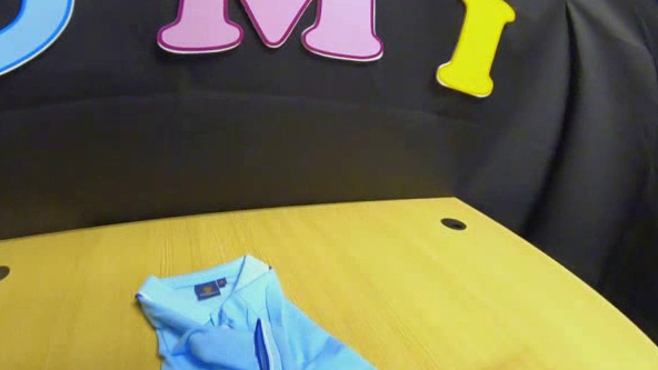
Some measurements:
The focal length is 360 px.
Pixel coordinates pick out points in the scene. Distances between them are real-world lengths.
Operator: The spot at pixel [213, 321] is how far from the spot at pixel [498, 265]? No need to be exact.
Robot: Around 46 cm.
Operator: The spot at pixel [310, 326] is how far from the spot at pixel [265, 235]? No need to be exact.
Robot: Around 25 cm.
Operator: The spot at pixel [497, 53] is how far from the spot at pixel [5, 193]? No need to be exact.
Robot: Around 97 cm.
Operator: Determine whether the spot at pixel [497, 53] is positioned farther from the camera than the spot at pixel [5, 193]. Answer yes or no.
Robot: yes
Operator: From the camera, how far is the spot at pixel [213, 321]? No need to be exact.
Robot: Its depth is about 35 cm.
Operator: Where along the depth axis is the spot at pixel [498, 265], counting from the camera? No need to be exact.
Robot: Somewhere near 54 cm.
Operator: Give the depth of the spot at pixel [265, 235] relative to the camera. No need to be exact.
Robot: I'd say 56 cm.
